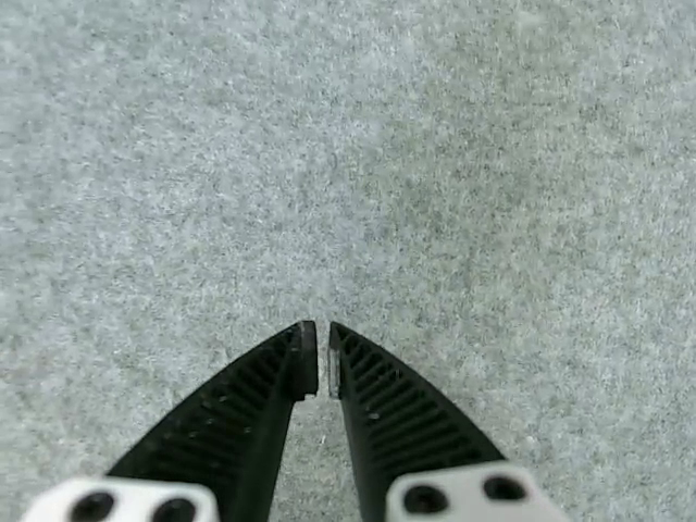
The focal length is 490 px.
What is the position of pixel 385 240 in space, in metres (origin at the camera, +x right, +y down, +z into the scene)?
(0.024, -0.006, 0.233)

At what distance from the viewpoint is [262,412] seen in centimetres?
9.8

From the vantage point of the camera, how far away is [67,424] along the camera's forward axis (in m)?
0.209

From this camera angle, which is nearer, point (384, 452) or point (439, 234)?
point (384, 452)

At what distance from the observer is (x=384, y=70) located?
0.756ft

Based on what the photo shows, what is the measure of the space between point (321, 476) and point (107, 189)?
160 millimetres

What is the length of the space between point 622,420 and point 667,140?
0.148 meters

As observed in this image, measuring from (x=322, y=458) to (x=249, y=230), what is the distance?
11.1cm

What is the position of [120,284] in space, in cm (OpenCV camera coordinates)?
(-9.1, 1.3, 21.2)

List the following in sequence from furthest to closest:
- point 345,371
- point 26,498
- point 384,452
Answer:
point 26,498
point 345,371
point 384,452

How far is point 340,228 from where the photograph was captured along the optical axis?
0.750 ft

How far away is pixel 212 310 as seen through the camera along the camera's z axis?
21.9cm

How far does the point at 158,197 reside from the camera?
213 millimetres

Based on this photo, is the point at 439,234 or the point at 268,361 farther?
the point at 439,234

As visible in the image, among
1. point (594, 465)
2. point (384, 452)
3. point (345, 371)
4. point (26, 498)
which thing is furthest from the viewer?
point (594, 465)

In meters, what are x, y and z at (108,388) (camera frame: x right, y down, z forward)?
(-0.096, 0.057, 0.212)

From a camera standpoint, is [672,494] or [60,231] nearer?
[60,231]

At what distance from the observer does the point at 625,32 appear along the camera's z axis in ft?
0.833

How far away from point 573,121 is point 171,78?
0.633ft

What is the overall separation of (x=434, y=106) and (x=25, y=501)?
0.251m

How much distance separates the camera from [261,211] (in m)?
0.221

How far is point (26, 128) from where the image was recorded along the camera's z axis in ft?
0.668

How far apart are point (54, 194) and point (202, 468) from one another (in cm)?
16.7
